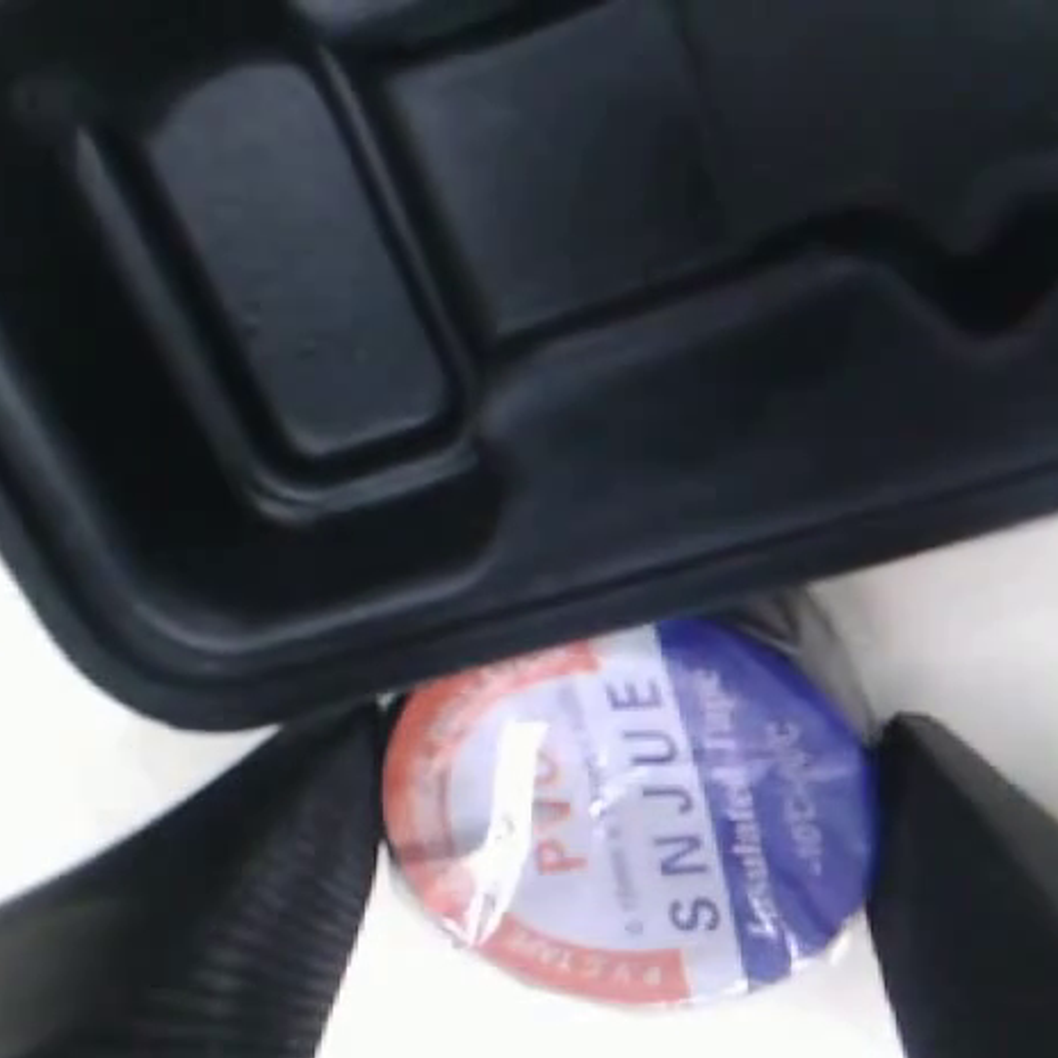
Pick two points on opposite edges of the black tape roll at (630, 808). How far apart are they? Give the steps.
Real size: about 4.6 cm
Edges: (405, 880), (865, 765)
Size in the image = sqrt((865 - 405)^2 + (880 - 765)^2) = 474 px
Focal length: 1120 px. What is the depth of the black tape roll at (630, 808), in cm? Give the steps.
Depth = focal length * real size / size in the image = 1120 * 4.6 / 474 = 10.9 cm
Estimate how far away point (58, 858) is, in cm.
14.7
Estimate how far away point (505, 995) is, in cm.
14.9
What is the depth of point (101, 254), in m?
0.10
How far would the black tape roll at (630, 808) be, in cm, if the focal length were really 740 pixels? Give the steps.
Depth = focal length * real size / size in the image = 740 * 4.6 / 474 = 7.2 cm
